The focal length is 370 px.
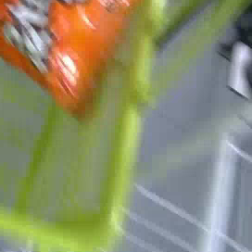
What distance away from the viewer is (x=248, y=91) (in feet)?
6.528

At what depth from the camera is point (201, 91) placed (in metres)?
1.850

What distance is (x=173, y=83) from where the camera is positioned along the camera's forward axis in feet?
5.845

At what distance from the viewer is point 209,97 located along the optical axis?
185.6 cm

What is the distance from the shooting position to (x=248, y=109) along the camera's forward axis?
0.979 feet

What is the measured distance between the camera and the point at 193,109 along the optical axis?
69.54 inches

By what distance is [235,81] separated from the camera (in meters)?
1.986

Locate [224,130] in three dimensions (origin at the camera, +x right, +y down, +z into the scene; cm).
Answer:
(8.1, 0.3, 31.5)

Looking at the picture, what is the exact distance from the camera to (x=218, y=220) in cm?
27.3

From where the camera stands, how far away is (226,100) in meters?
1.901
